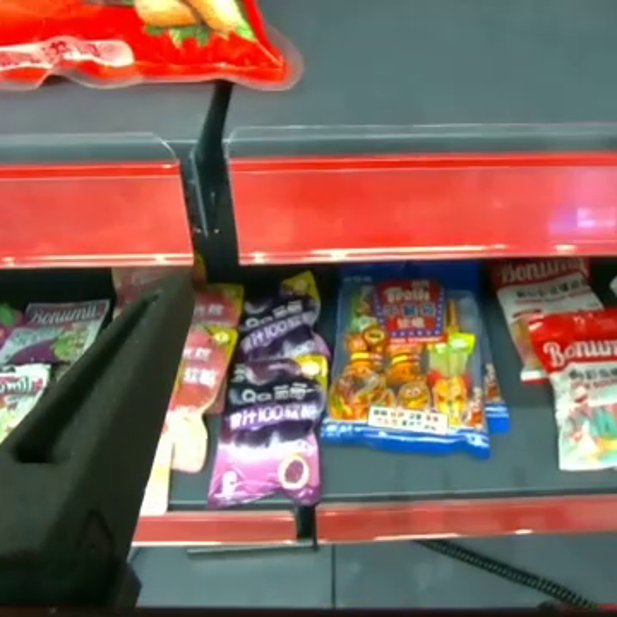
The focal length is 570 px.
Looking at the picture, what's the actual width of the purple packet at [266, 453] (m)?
It's about 0.089 metres across.
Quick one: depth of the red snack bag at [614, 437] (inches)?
Roughly 20.0 inches from the viewpoint.
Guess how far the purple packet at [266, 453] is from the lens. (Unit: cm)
The purple packet at [266, 453] sits about 50.4 centimetres away.
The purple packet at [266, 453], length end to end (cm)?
Somewhere around 13.2 centimetres.
